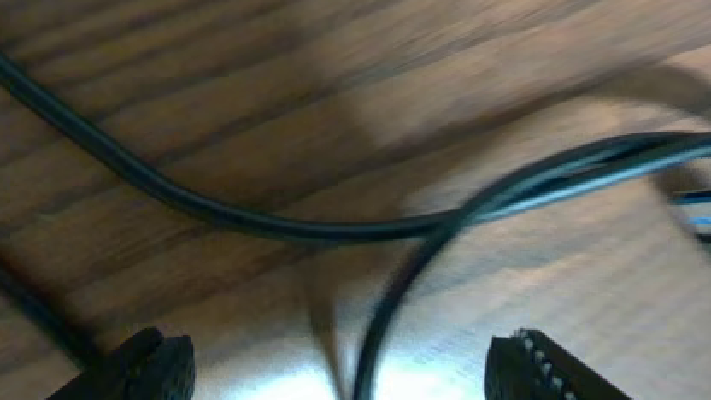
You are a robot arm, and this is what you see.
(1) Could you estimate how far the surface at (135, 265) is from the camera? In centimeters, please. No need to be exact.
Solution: 11 cm
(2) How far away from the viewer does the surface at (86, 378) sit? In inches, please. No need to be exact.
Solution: 3 in
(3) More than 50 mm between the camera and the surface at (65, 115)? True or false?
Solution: true
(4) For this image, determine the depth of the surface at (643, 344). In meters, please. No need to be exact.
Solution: 0.14 m
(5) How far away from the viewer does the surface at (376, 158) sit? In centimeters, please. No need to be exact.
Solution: 12 cm
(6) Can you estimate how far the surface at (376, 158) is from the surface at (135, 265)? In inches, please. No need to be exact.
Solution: 2 in
